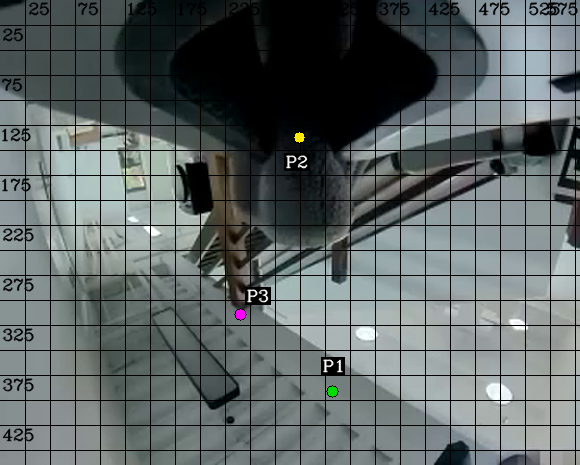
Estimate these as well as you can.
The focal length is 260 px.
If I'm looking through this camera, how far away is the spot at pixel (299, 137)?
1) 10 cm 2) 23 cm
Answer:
1
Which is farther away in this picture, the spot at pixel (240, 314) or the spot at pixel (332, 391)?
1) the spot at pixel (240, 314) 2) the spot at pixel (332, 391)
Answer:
1
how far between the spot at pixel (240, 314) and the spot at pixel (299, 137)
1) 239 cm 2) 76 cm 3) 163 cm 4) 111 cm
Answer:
1
